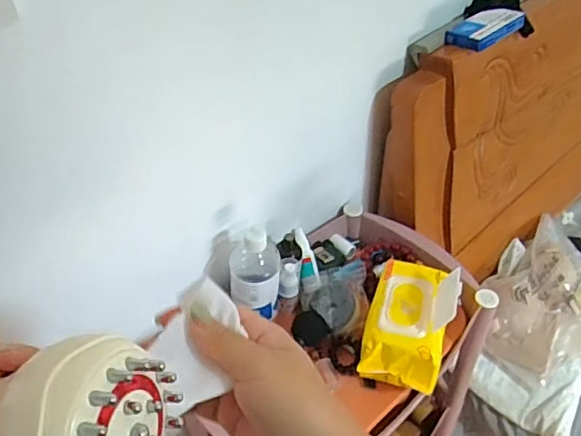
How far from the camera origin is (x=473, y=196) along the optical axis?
1009mm

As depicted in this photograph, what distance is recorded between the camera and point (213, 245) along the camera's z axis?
2.566 ft

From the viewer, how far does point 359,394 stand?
76.7cm

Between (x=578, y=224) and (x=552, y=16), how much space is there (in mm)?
629

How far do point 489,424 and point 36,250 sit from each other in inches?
34.80

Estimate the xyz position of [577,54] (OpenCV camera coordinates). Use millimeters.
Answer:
(539, -306, 1065)

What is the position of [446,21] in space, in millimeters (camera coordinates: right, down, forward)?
(240, -302, 873)

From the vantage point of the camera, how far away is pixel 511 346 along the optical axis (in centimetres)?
106.4

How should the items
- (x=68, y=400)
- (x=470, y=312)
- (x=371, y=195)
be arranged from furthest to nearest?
(x=371, y=195), (x=470, y=312), (x=68, y=400)

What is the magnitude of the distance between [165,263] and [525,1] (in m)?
0.708

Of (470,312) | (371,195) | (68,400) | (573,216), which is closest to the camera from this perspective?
(68,400)

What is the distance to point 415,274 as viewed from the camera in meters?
0.808

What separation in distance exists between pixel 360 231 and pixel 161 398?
70.7 centimetres

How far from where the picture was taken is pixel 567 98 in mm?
1115

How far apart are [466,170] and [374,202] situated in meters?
0.163

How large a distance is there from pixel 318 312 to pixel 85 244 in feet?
1.132

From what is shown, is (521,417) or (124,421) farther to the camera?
(521,417)

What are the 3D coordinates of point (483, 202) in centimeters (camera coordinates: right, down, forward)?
(35.5, -2.8, 104.2)

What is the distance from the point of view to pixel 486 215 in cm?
106.5

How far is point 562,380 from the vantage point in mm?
1034

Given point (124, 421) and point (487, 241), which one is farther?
point (487, 241)

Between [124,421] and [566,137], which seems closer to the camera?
[124,421]

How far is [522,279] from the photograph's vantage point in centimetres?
111.4
